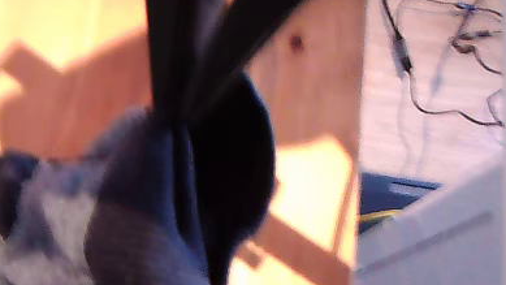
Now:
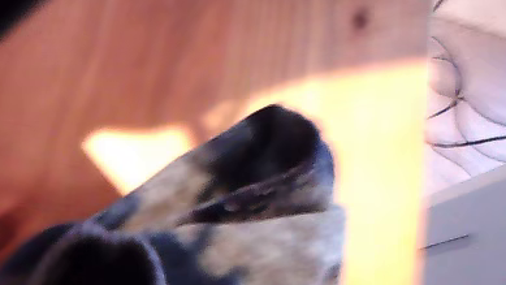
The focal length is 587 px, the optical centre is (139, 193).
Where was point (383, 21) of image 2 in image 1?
[318, 41]
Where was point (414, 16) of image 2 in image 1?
[348, 32]
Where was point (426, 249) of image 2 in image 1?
[457, 233]
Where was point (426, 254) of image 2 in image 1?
[457, 238]
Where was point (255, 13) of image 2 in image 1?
hidden
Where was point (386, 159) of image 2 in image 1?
[326, 157]
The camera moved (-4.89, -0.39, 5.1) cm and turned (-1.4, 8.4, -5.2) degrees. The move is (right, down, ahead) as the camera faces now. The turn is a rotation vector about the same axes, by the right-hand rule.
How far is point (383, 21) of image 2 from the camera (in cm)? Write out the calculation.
In image 1: (318, 41)
Lens distortion: small
Without the rotation = (318, 41) rotated by (1.4, -8.4, 5.2) degrees = (241, 44)
Shift in x = 241 - 383 = -142 px
Pixels from centre = 241 - 139 = 102 px
Depth = (focal length * move right - pixels from centre * move ahead) / shift = (587 * (-4.89) - 102 * 5.1) / (-142) = (-2870.43 - 520.2) / (-142) = -3390.63 / (-142) = 23.9 cm
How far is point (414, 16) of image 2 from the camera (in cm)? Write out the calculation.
In image 1: (348, 32)
Lens distortion: small
Without the rotation = (348, 32) rotated by (1.4, -8.4, 5.2) degrees = (270, 39)
Shift in x = 270 - 414 = -144 px
Pixels from centre = 270 - 139 = 131 px
Depth = (focal length * move right - pixels from centre * move ahead) / shift = (587 * (-4.89) - 131 * 5.1) / (-144) = (-2870.43 - 668.1) / (-144) = -3538.53 / (-144) = 24.6 cm
